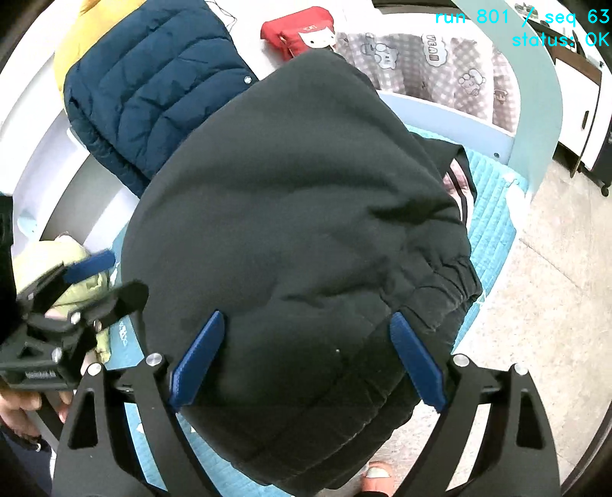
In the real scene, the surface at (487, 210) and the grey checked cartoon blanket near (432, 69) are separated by 35.3cm, point to point.
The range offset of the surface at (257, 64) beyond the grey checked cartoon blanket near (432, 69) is 54.1cm.
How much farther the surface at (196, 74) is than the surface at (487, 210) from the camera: 17.3cm.
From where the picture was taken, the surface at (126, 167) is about 54.4cm away.
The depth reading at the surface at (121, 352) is 46.6cm.
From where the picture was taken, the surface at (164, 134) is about 57.9cm away.
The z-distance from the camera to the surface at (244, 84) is 59.8cm.
